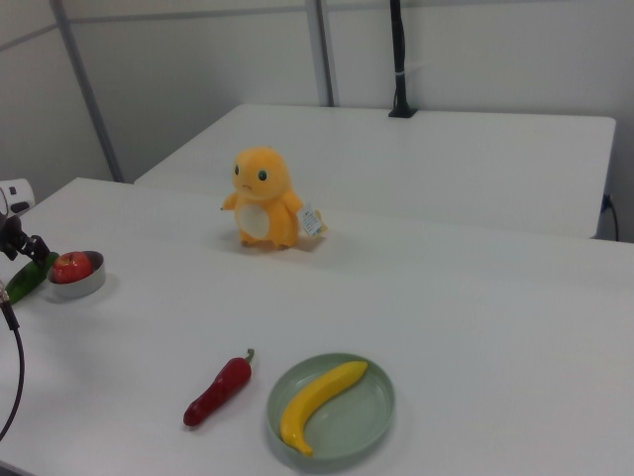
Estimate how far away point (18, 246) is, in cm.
123.3
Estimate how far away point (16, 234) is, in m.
1.202
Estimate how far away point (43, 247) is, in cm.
124.4
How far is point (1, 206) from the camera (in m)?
1.050
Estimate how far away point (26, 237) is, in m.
1.222
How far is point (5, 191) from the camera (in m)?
1.150
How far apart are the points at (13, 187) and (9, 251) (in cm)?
20.3
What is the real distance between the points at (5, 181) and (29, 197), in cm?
6.2
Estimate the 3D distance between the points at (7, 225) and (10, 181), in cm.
8.5
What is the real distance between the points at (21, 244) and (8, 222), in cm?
6.7
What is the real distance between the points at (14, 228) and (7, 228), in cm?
1.7
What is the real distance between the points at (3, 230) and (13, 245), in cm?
6.2
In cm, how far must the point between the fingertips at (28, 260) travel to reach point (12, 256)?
3.5
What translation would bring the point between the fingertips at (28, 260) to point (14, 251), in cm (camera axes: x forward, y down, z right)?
0.2, -1.9, -3.1
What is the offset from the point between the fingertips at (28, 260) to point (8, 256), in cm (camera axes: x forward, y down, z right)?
-1.3, -0.9, -3.7
